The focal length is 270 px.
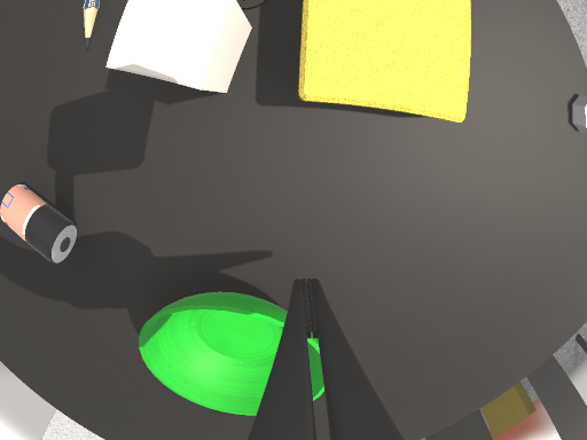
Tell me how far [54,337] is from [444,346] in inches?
16.81

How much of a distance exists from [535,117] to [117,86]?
0.849ft

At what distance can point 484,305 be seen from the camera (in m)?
0.18

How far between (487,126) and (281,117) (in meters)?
0.12

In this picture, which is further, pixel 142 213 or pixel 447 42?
pixel 142 213

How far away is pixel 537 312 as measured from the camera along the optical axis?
195 millimetres

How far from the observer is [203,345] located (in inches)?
7.38

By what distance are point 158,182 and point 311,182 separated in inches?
3.38

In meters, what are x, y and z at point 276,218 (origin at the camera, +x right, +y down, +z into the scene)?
(-0.009, -0.001, 0.149)

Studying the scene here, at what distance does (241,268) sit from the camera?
16.3 cm

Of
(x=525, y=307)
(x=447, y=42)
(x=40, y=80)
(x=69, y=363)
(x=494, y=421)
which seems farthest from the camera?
(x=494, y=421)

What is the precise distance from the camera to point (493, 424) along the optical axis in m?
1.30

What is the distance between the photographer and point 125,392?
0.25 metres

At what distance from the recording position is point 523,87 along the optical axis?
0.367ft

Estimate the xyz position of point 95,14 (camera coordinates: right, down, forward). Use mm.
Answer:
(-112, -116, 92)

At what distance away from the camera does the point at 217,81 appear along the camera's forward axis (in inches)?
3.87

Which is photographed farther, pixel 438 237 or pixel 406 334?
pixel 406 334
